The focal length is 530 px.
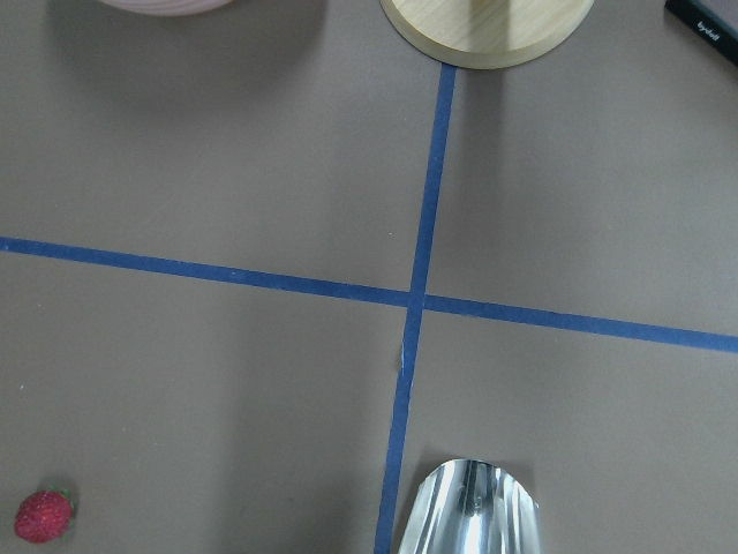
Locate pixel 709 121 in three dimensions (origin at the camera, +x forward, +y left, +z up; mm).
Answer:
(342, -220, 99)

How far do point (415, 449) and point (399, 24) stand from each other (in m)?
0.280

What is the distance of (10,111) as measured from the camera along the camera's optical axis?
1.243 feet

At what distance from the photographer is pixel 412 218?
0.353 meters

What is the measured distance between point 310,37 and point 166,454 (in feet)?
0.979

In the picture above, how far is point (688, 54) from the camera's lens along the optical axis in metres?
0.346

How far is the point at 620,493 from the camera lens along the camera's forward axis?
1.086 ft

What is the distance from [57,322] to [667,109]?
1.419ft

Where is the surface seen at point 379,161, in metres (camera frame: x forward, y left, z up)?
(0.357, -0.007, 0.076)

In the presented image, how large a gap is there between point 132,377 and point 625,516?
0.331 m

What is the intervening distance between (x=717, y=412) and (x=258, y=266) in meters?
0.307

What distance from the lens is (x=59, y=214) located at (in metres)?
0.371

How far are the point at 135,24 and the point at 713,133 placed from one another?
39.8cm

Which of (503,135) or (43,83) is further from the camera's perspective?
(43,83)

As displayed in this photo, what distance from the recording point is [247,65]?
1.208 feet

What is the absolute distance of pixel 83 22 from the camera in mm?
379

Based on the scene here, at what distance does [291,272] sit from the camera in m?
0.356

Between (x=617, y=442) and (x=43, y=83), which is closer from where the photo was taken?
(x=617, y=442)

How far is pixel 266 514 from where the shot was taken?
0.346 meters

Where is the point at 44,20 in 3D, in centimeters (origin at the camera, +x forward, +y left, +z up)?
(38.2, 23.5, 18.4)
